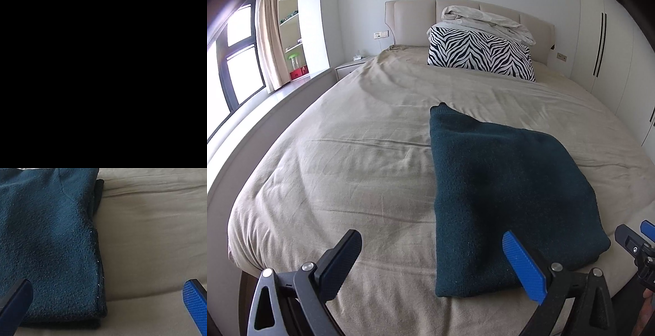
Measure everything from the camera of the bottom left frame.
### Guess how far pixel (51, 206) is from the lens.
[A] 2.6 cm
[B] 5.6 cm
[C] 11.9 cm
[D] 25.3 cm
D

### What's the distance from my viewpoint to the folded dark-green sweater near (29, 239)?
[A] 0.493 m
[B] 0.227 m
B

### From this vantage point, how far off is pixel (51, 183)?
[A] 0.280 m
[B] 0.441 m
A

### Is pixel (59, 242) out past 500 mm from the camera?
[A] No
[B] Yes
A

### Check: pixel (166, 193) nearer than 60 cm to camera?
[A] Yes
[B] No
A

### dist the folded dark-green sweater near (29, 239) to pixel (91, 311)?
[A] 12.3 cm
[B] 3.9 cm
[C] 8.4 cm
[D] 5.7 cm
A

